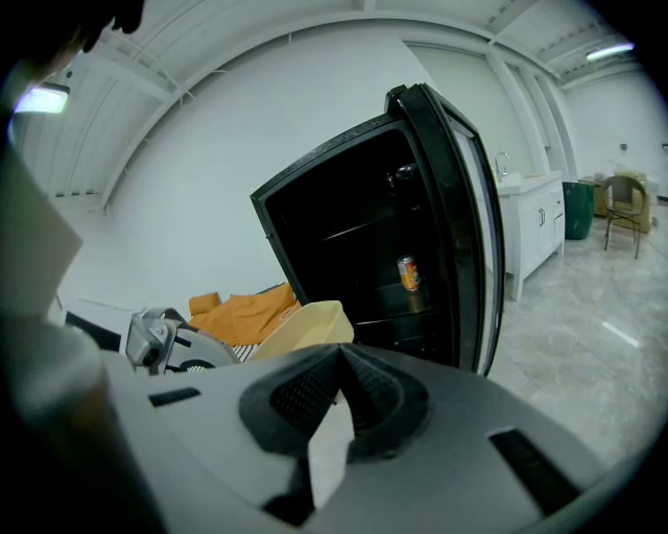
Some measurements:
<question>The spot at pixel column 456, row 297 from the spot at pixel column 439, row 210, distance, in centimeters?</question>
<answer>15.8 centimeters</answer>
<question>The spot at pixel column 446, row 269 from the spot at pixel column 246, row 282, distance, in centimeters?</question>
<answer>127.8 centimeters</answer>
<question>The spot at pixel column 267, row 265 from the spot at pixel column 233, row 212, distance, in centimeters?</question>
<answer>46.2 centimeters</answer>
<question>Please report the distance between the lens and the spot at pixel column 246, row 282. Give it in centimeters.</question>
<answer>113.2 centimeters</answer>
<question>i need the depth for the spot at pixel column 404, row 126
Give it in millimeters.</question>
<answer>186 millimeters</answer>
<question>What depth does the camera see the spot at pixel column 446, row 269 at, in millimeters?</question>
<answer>244 millimeters</answer>
